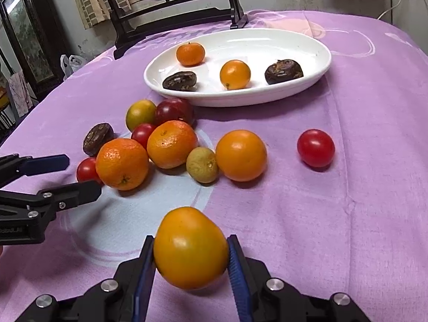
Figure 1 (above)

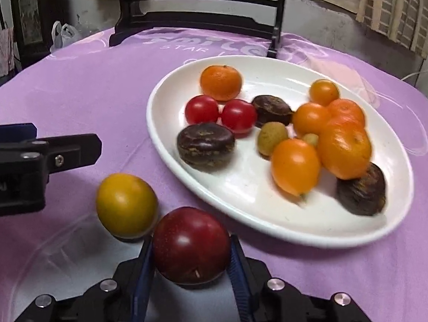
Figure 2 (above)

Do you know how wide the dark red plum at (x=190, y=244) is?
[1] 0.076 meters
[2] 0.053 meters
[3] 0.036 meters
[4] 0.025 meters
[3]
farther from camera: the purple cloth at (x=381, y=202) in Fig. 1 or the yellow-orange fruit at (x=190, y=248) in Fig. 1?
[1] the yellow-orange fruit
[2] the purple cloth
[2]
